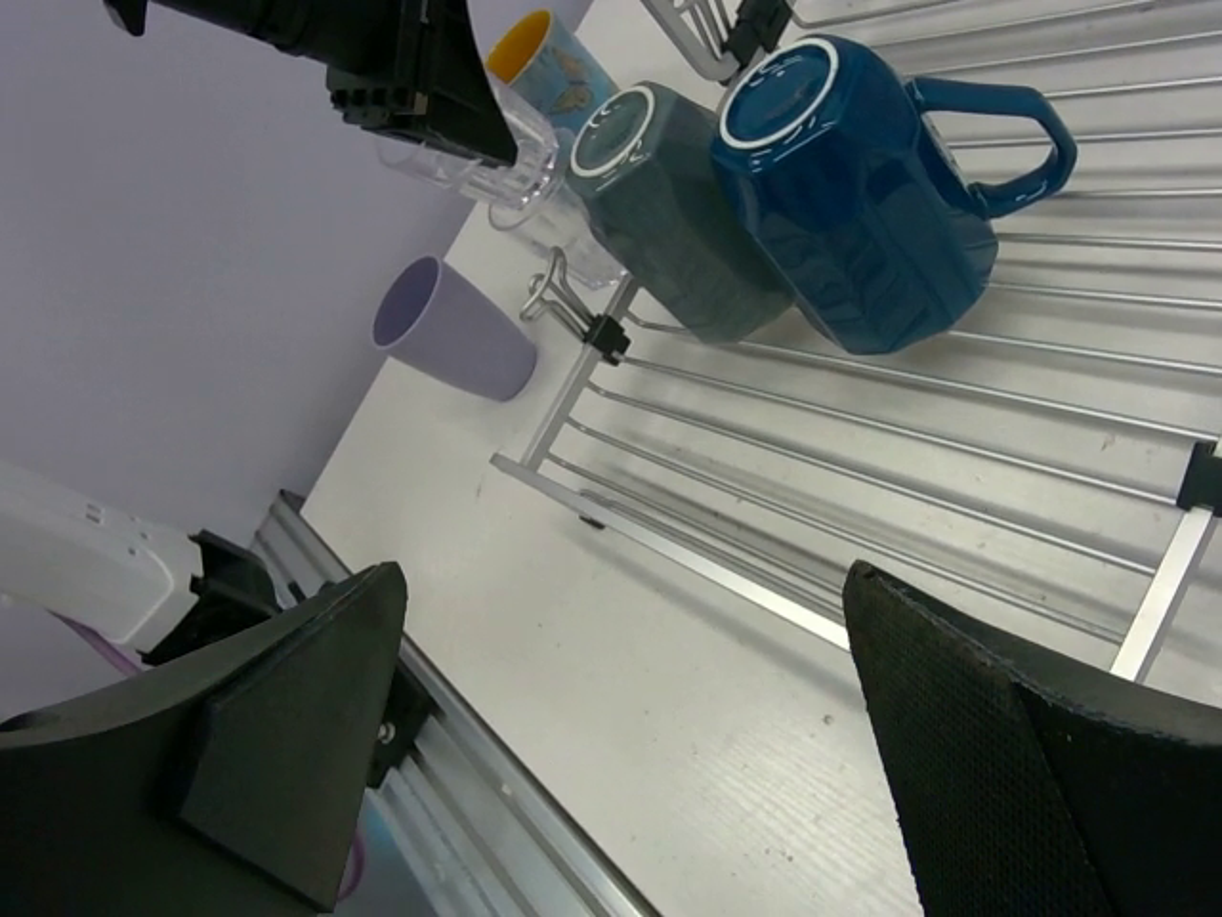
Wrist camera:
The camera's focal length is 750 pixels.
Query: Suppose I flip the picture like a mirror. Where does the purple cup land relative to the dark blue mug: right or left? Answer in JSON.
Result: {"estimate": "right"}
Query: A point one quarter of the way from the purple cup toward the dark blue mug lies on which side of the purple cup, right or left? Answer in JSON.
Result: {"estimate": "right"}
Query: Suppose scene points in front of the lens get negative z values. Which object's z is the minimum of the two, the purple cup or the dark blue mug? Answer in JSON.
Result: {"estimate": "the purple cup"}
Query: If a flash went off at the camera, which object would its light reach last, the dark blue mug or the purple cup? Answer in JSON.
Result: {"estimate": "the purple cup"}
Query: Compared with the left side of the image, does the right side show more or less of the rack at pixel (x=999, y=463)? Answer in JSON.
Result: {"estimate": "more"}
